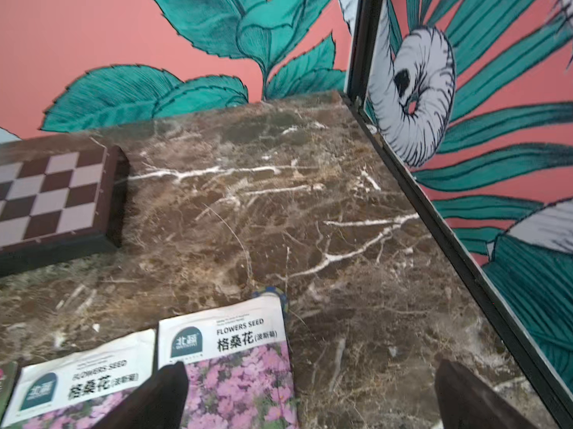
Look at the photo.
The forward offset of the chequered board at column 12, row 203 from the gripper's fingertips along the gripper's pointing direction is twenty centimetres.
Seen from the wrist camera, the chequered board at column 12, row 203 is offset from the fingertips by thirty-two centimetres to the left.
